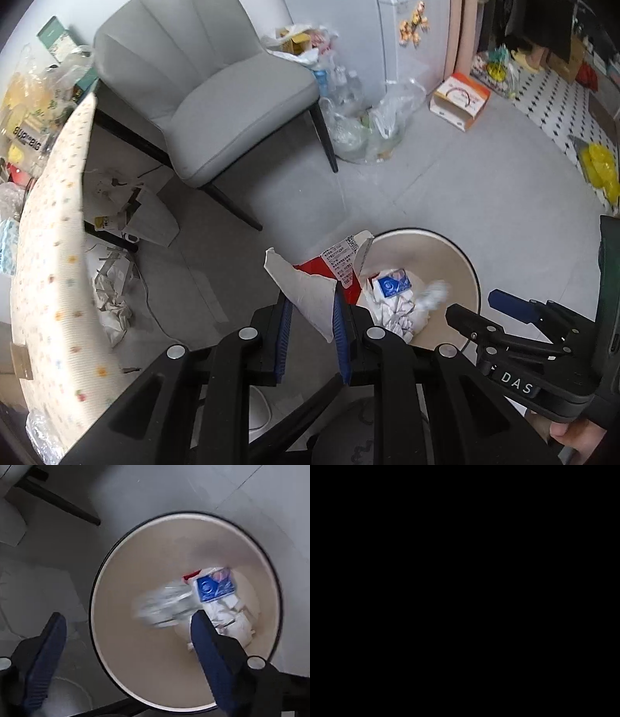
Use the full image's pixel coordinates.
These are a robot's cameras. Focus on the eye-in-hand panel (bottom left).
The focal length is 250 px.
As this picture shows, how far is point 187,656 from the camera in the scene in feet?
1.563

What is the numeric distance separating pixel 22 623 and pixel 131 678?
0.905m

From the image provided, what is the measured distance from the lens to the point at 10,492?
3.747 feet

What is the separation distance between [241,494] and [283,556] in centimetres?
22.0

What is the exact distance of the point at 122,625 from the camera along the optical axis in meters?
0.381

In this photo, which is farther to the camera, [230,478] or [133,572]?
[230,478]

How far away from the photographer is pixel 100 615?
13.39 inches

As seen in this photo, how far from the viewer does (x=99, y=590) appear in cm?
33.5

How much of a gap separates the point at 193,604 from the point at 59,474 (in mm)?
895

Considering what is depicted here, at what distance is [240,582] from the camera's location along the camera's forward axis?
481mm

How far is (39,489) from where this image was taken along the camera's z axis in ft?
1.972

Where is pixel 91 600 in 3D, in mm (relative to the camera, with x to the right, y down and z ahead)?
(-85, 13, 332)

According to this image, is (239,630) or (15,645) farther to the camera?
(15,645)

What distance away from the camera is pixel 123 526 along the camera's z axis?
2.734ft

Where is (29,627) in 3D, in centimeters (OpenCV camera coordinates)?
(-54.6, 18.0, 100.4)

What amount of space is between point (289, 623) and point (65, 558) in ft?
2.694

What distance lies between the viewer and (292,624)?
59.3 centimetres

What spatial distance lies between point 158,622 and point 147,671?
140mm

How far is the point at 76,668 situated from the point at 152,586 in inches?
23.57

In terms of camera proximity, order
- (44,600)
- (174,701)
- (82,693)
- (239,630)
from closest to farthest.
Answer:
(174,701)
(239,630)
(82,693)
(44,600)

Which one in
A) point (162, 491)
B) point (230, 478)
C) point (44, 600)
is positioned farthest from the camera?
point (44, 600)

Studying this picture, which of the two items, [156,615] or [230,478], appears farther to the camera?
[230,478]

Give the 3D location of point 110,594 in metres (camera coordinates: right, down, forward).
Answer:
(-0.064, 0.006, 0.353)
